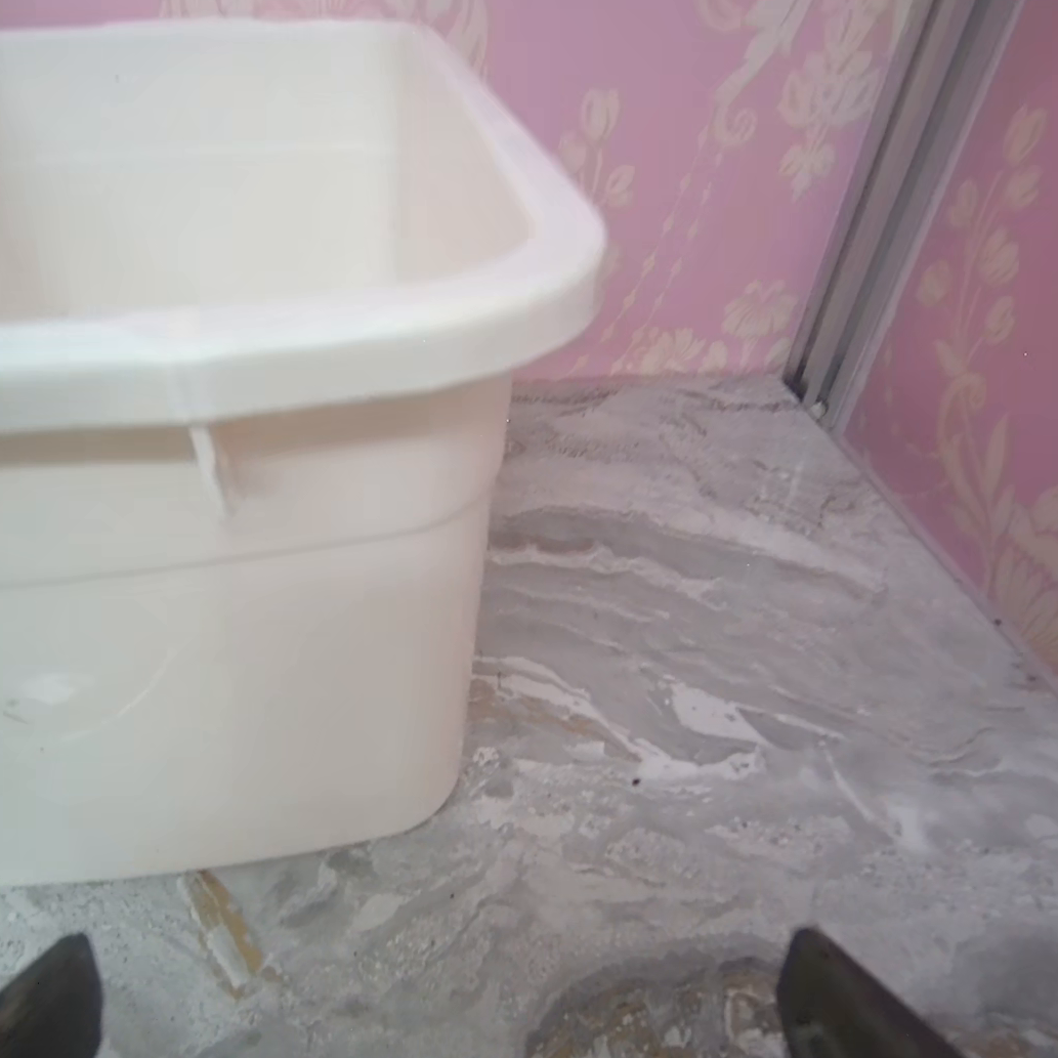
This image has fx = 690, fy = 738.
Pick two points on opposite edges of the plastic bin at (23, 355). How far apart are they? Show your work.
Actual size ≈ 29.0 cm
Opposite edges: (2, 34), (58, 880)
Size in pixels = sqrt((58 - 2)^2 + (880 - 34)^2) = 848 px
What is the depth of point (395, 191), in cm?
30.9
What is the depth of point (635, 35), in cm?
36.3
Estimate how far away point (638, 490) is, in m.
0.370
